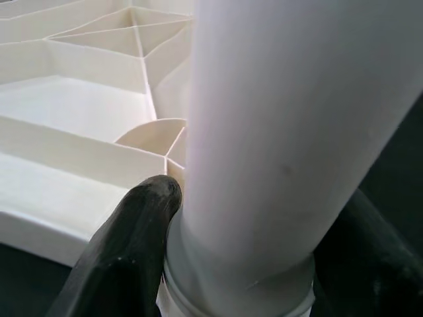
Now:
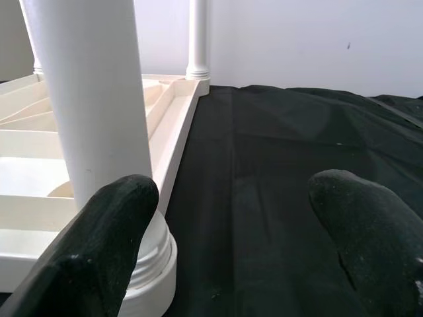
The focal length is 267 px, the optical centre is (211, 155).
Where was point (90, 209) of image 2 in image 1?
on the gripper
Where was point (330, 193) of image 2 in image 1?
on the gripper
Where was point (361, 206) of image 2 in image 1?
on the gripper
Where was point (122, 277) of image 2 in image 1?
on the gripper
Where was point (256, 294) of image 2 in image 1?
out of view
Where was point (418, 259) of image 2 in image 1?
on the gripper
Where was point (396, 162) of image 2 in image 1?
out of view
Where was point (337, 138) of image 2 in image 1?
out of view
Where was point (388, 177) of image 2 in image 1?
out of view
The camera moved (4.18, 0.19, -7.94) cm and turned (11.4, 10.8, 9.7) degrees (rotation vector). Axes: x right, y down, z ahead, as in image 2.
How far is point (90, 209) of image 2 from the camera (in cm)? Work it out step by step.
In image 1: it moves with the camera, so can't triangulate
Depth ≈ 7.1 cm
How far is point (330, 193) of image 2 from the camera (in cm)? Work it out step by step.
In image 1: it moves with the camera, so can't triangulate
Depth ≈ 8.5 cm
